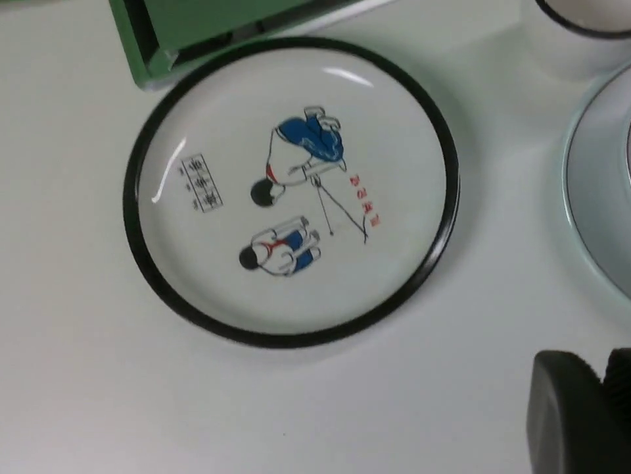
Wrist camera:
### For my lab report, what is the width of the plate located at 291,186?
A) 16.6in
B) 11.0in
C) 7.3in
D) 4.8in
C

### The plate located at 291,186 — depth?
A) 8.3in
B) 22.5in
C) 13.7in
C

